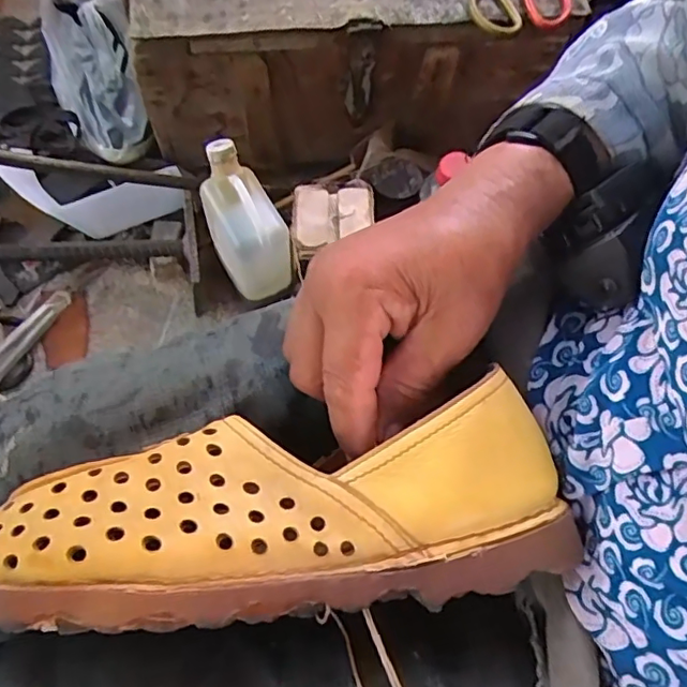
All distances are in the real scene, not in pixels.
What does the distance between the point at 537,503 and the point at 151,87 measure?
0.663 m

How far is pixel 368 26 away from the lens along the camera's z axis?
65.9cm

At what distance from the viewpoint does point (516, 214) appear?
25.5 cm

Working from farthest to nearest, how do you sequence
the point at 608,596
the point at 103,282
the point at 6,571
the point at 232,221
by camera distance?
1. the point at 103,282
2. the point at 232,221
3. the point at 608,596
4. the point at 6,571

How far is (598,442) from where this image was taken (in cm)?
23.7

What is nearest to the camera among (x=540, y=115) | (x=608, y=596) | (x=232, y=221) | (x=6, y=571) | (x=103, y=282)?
(x=6, y=571)

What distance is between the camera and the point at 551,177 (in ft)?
0.871

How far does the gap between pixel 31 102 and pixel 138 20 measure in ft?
1.131

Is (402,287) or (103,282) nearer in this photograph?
(402,287)

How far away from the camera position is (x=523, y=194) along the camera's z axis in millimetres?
259

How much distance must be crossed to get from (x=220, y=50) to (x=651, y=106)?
0.510m

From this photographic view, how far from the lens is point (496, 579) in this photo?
0.218m

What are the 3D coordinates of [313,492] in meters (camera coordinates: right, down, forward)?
(-0.011, 0.056, 0.227)

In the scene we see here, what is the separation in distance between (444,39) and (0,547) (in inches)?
25.69

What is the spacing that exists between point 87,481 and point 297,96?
59.2 centimetres

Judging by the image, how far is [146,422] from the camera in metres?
0.267

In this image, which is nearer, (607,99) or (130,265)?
(607,99)

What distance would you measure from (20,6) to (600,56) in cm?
100.6

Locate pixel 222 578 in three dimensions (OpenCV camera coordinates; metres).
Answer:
(-0.041, 0.080, 0.204)

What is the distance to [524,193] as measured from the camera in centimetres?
25.9

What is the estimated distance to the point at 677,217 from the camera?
220mm

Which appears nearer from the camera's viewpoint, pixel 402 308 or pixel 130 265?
pixel 402 308

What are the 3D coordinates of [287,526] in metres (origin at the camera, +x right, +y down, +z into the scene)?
(-0.020, 0.066, 0.218)
